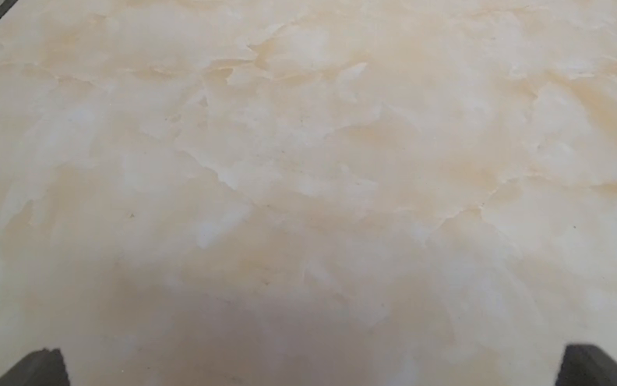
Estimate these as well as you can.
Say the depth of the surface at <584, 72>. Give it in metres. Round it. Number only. 0.25
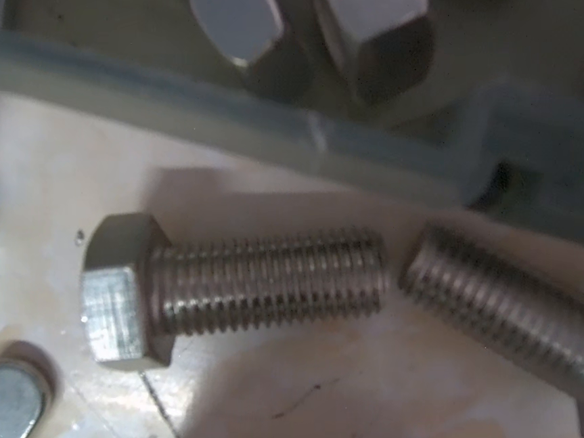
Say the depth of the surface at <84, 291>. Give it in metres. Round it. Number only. 0.07
